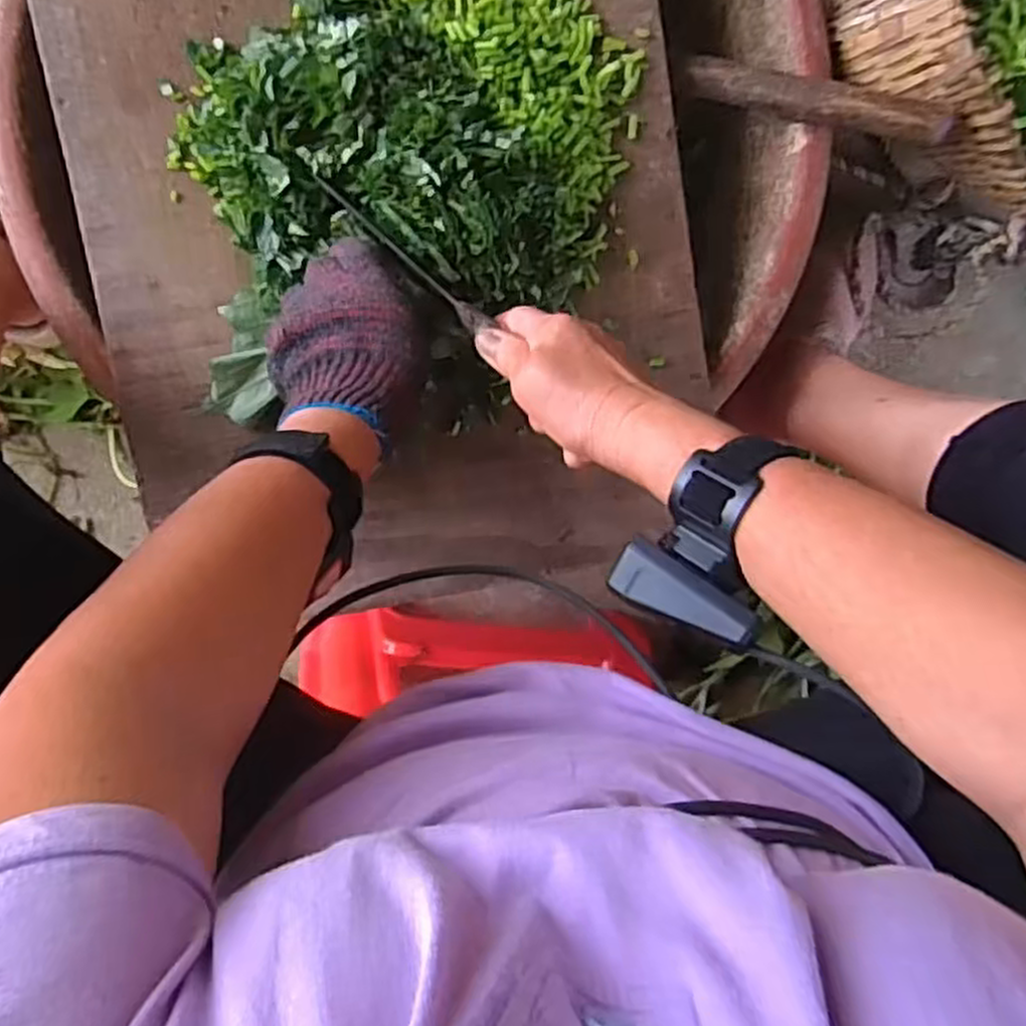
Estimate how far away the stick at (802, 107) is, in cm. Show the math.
Edge pixels: (680, 75), (954, 129)
Actual size: about 20.7 cm
Apparent size = sqrt((954 - 680)^2 + (129 - 75)^2) = 279 px
Focal length: about 800 px
Distance from the camera = focal length * actual size / apparent size = 800 * 20.7 / 279 = 59.4 cm
